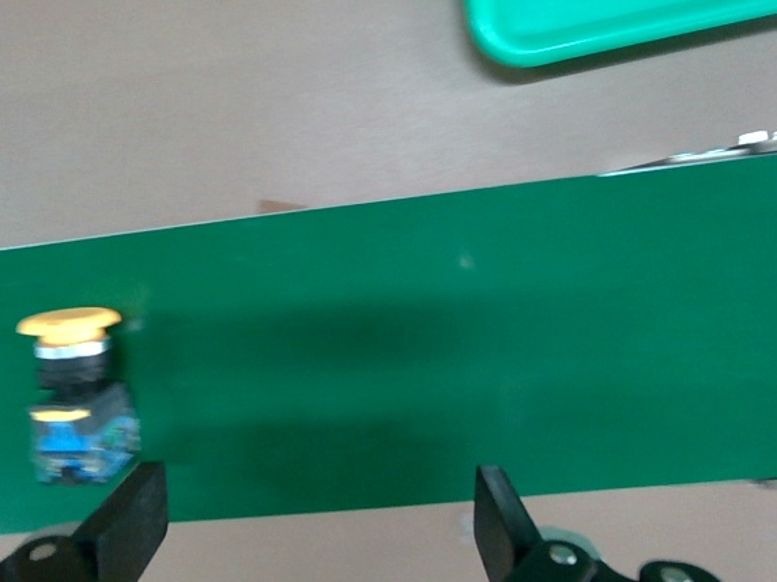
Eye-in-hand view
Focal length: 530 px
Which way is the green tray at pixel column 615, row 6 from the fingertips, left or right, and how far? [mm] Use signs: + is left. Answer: -152
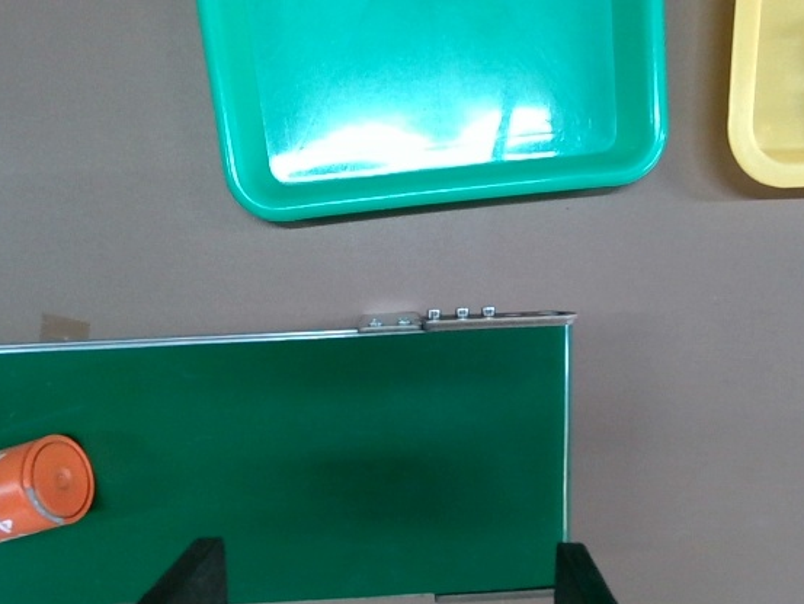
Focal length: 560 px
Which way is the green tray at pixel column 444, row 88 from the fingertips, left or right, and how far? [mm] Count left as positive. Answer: -20
